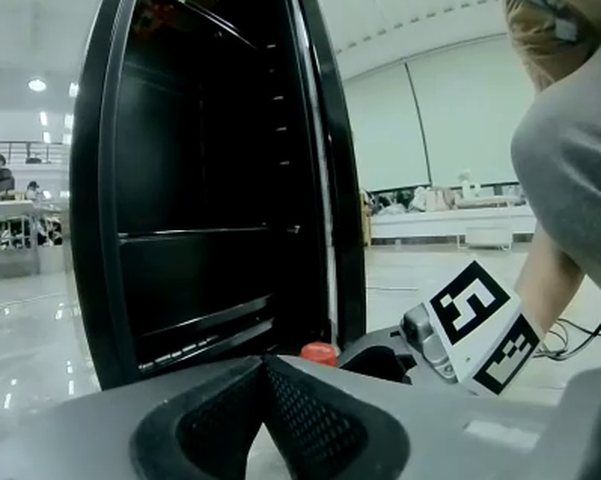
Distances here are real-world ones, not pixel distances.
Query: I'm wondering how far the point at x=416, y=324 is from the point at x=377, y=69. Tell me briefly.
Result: Estimated: 4.18 metres.
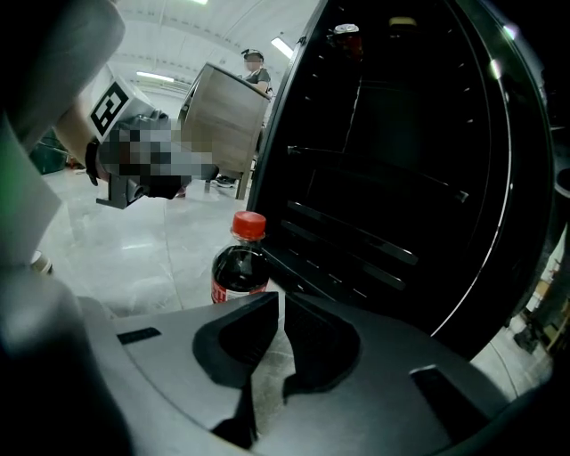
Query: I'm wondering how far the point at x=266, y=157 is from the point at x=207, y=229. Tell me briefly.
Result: Estimated: 0.29 metres.
